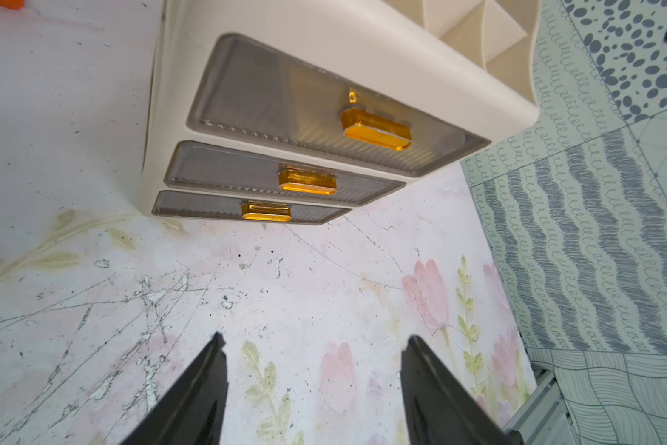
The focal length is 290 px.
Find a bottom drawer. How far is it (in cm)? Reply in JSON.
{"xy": [174, 203], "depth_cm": 24.2}
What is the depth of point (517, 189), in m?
0.641
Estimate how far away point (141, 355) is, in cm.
23.5
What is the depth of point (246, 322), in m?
0.288
